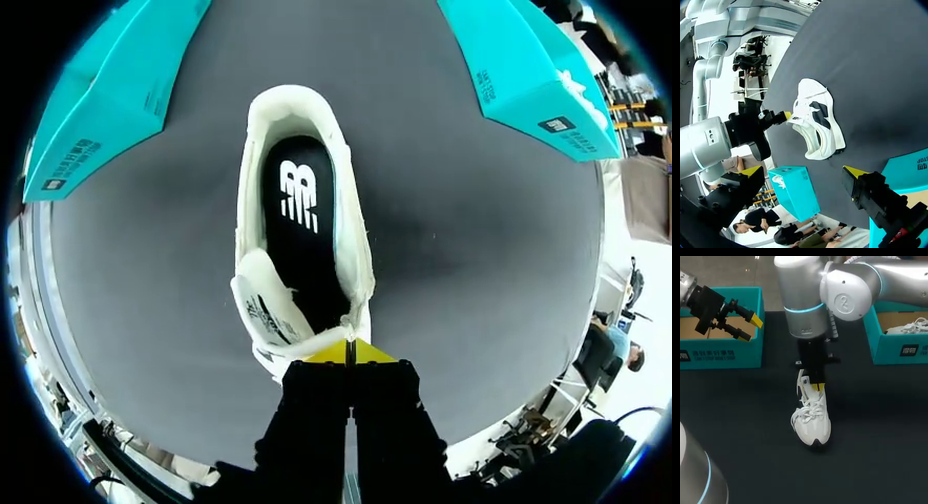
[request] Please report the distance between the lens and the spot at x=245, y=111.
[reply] ~17.5 centimeters
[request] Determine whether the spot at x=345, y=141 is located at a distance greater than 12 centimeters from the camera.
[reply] Yes
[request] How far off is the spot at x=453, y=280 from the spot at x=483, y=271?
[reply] ~5.2 centimeters
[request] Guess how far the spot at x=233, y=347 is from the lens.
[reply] ~21.9 centimeters
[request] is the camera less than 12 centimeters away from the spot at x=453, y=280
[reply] No
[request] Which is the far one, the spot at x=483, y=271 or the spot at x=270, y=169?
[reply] The spot at x=483, y=271
